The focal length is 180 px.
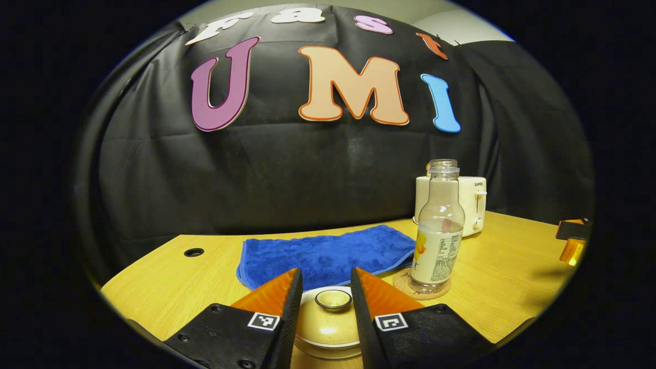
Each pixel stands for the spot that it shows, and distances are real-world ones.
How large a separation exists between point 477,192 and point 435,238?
266 mm

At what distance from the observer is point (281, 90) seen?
422mm

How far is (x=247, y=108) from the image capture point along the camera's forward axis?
41.1 centimetres

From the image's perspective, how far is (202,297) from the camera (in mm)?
153

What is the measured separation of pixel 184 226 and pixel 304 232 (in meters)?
0.38

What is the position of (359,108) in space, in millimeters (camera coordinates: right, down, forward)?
(90, -249, 463)

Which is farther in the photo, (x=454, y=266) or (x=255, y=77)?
(x=255, y=77)

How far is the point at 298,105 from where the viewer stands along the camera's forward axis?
1.430 ft

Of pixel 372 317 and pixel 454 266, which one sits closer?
pixel 372 317

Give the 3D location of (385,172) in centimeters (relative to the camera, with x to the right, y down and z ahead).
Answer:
(16.6, -4.2, 49.7)

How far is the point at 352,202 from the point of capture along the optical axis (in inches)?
19.26

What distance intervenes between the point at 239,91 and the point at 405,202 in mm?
592

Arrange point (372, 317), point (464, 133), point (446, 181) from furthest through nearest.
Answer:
point (464, 133)
point (446, 181)
point (372, 317)

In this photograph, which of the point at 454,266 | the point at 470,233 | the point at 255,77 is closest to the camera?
the point at 454,266

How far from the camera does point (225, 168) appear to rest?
418 millimetres

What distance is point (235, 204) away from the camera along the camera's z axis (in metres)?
0.43

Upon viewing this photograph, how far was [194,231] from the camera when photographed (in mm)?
415

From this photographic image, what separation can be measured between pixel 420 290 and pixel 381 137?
1.456ft

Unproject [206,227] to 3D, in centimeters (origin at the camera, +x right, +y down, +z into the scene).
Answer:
(-35.8, 13.7, 42.2)

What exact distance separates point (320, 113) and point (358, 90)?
151 millimetres

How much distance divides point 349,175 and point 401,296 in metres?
0.41

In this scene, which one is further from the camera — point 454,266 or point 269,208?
point 269,208

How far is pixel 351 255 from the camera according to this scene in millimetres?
258
